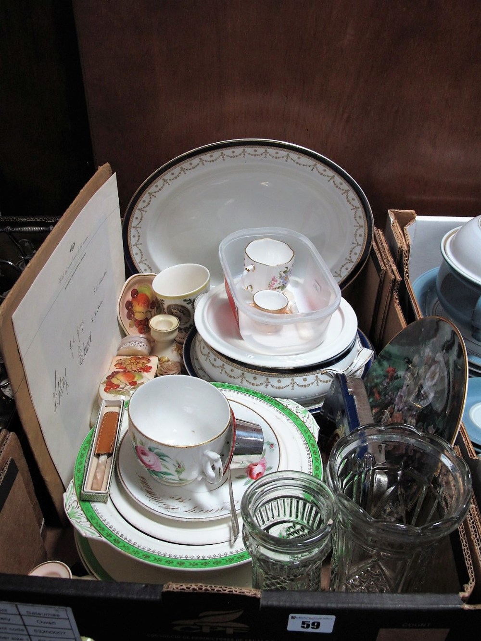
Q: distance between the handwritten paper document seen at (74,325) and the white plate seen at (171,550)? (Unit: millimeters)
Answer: 246
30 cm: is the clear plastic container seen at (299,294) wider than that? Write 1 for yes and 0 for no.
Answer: 0
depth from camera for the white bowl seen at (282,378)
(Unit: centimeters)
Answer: 82.3
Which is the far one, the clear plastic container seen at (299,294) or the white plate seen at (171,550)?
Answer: clear plastic container
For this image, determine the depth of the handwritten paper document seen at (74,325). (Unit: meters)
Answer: 0.768
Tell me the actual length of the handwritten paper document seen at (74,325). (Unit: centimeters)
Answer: 31.5
